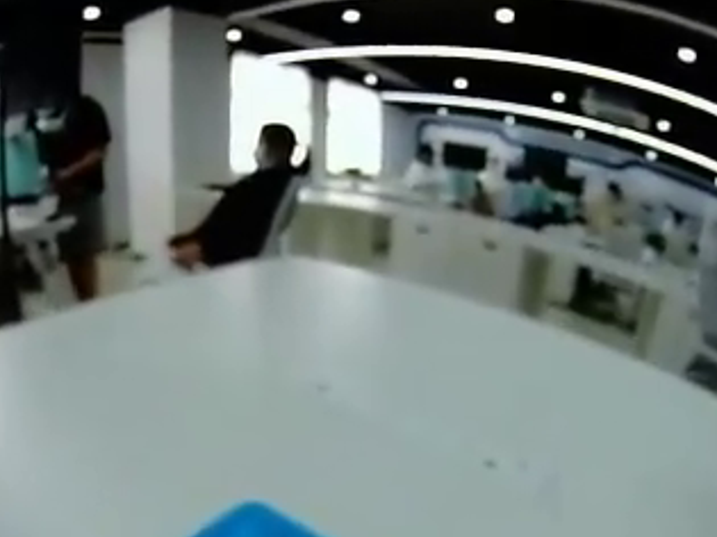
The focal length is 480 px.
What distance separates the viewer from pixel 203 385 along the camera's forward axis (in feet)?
1.611

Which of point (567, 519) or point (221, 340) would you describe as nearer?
point (567, 519)

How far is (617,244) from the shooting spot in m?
4.105

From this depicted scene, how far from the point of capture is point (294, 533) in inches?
9.26

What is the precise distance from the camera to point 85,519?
265 millimetres

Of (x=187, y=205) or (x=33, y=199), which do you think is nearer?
(x=33, y=199)

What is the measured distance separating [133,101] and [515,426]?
389.2 centimetres

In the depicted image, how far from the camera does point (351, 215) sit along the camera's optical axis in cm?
370.1

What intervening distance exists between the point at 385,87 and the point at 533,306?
4.073 metres

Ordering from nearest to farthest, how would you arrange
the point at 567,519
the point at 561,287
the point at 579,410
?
1. the point at 567,519
2. the point at 579,410
3. the point at 561,287

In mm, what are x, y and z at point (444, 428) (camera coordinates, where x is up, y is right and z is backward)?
(-158, 93, -473)

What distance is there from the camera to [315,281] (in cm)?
98.9

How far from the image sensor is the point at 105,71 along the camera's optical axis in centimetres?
367.3

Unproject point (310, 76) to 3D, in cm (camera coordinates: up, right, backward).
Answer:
(228.8, -41.4, -538.2)

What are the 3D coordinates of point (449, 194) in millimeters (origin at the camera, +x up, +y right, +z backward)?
(824, 991, -5132)

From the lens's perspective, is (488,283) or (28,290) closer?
(28,290)

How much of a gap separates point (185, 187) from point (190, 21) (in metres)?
1.399

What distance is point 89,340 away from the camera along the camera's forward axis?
1.916 feet

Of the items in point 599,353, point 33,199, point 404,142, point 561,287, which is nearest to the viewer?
point 599,353

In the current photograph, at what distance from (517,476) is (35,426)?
0.467 metres

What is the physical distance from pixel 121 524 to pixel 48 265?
2.104 m

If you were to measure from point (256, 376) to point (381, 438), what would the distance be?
173 mm

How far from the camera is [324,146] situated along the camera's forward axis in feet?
18.675
